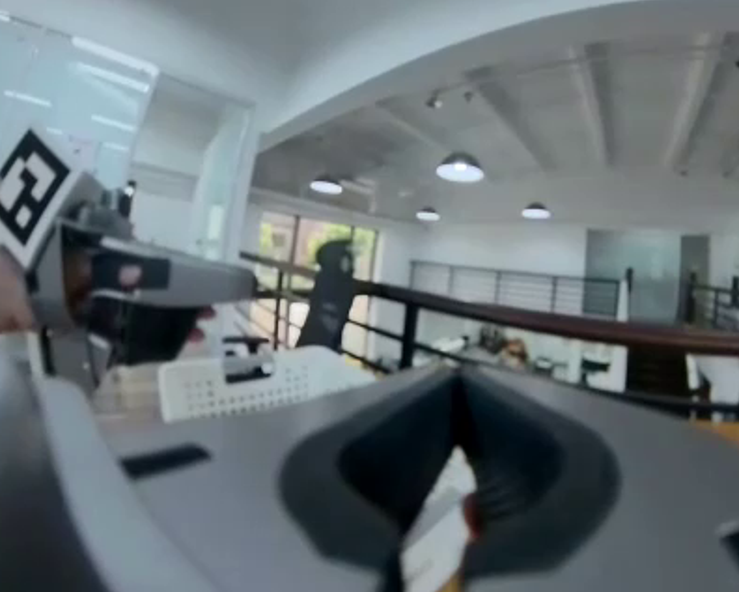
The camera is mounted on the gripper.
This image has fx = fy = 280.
Check whether the distance from the camera to point column 374, row 25 exceeds 1.9 feet.
Answer: Yes
Is the distance from the camera to point column 437, row 19 greater than the distance to point column 243, row 34?
Answer: No
What depth does the camera see point column 211, row 86 at (feet)?
Answer: The depth is 6.7 feet.
distance point column 252, row 142 and point column 394, row 28
(Unit: feet)
Answer: roughly 5.6 feet
If you measured straight from point column 374, row 25 to point column 437, row 19 with a ruler, what would you get (feet)?
Answer: Roughly 2.2 feet in a straight line.
Of point column 394, row 28 and point column 529, row 21, which lies nearer to the camera?
Answer: Point column 529, row 21 sits closer.
Determine whether point column 252, row 142 is located at a distance greater than 4.3 feet from the camera.
Answer: Yes
